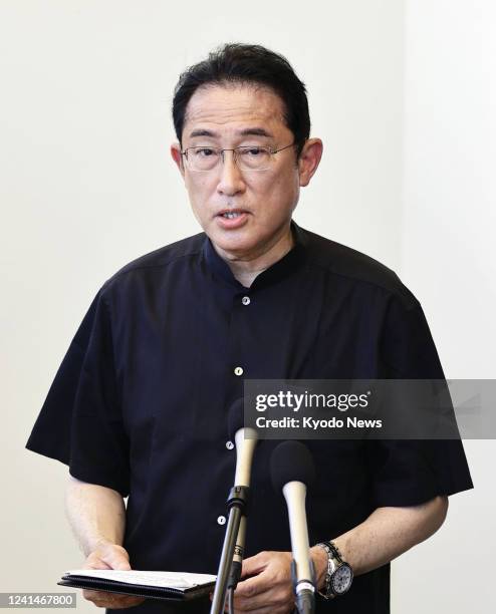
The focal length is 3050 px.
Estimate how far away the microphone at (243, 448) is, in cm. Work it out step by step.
Edges: (239, 398), (247, 487)
Real size across the view ≈ 9.5 cm
Apparent size = √((247 - 239)² + (487 - 398)²) = 89 px
Distance from the camera = focal length · real size / apparent size = 3050 · 9.5 / 89 = 325.6 cm
